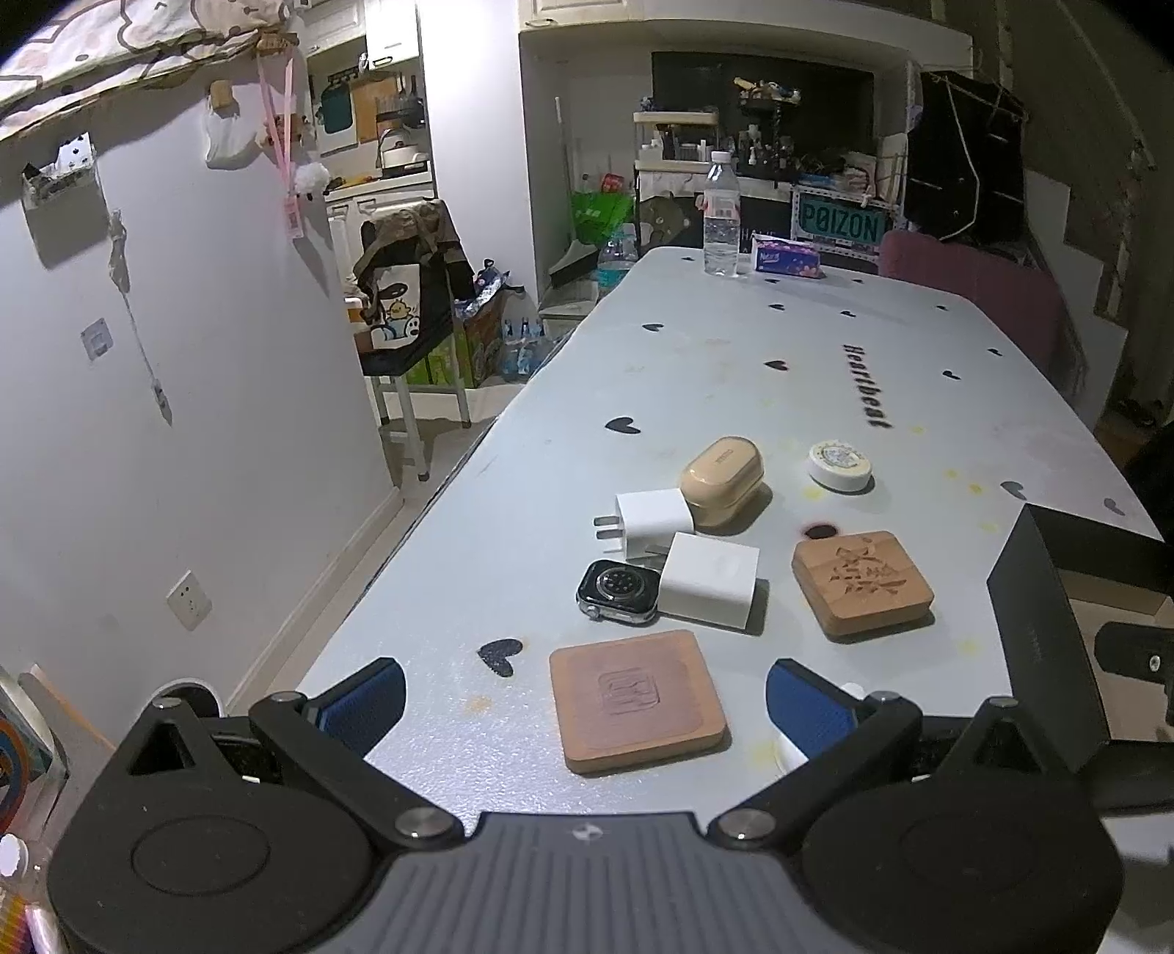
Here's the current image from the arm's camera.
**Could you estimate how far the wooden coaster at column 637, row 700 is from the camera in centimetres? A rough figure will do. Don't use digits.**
twenty-four centimetres

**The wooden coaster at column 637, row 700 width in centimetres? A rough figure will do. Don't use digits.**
seven centimetres

